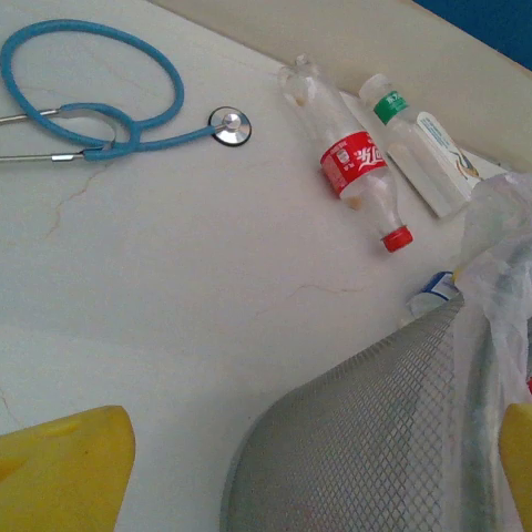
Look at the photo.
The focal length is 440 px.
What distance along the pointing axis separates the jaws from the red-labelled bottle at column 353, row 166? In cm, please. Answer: The red-labelled bottle at column 353, row 166 is 39.0 cm ahead.
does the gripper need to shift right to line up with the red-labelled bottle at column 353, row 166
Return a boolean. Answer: True
